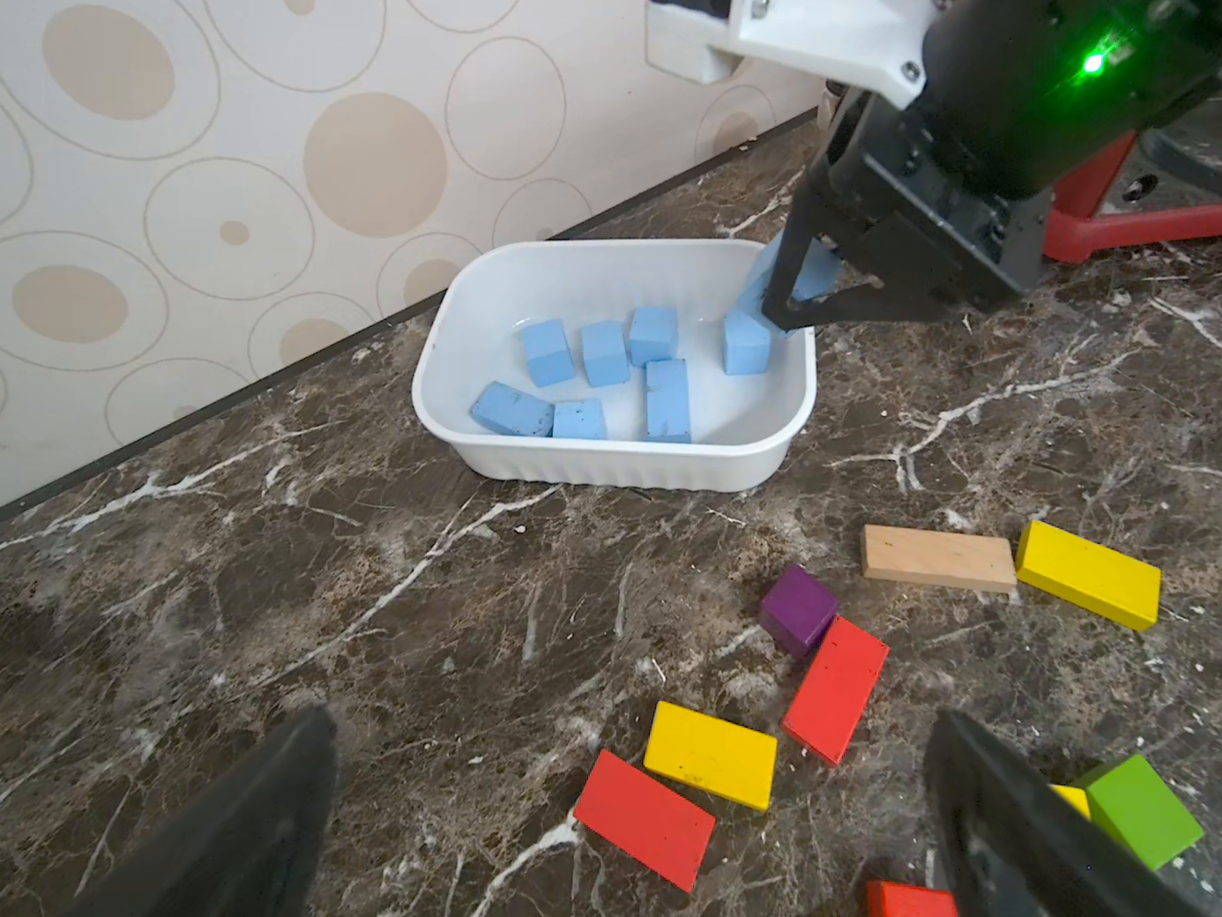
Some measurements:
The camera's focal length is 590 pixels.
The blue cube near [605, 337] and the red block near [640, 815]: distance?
26.6 centimetres.
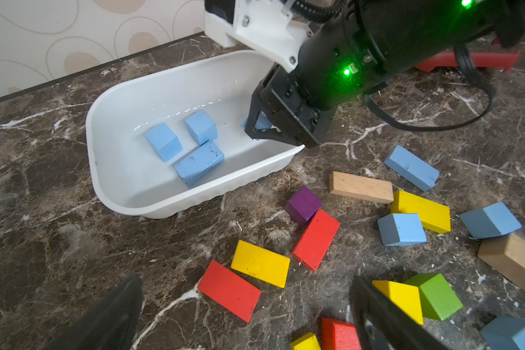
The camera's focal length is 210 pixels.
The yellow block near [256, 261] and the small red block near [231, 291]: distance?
3.7 centimetres.
